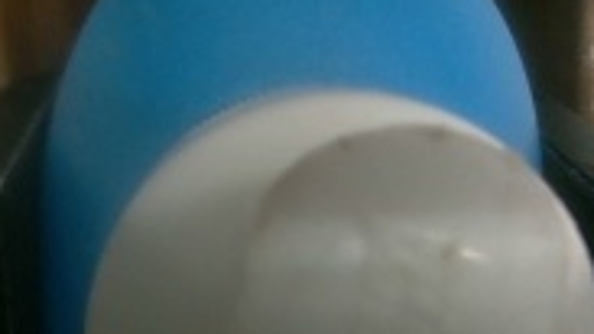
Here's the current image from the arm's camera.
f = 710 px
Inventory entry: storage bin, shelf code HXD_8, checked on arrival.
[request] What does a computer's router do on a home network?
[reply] A router passes data between the devices on a home network and the internet.
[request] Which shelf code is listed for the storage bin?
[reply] The shelf code listed for the storage bin is HXD_8.
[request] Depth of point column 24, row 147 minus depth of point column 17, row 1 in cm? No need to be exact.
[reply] Looks like -4 cm.
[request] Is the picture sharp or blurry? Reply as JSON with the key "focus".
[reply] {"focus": "blurry"}
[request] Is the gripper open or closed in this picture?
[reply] Can't tell from this view
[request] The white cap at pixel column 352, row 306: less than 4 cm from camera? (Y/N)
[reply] N
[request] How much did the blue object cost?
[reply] The photo doesn't show a price, so I can't tell what it cost.
